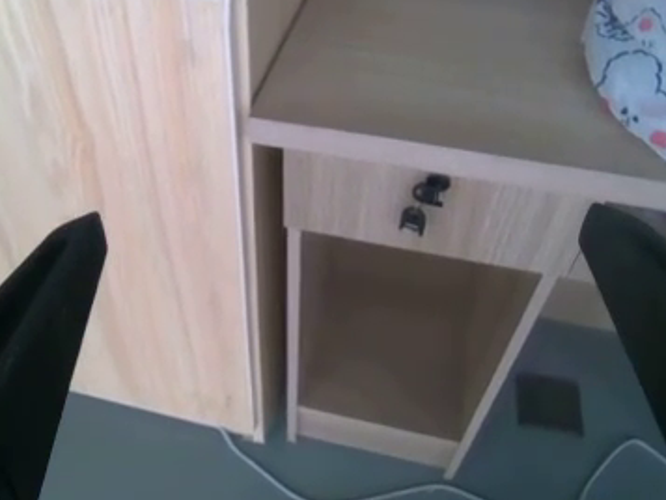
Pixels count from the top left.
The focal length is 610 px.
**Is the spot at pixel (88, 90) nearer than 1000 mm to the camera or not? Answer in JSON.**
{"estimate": true}

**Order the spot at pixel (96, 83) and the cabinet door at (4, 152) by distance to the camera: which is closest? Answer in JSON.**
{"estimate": "spot at pixel (96, 83)"}

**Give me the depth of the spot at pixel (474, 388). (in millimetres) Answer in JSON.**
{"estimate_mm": 865}

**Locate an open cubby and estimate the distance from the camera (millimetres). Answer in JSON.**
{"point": [405, 338], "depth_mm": 1011}

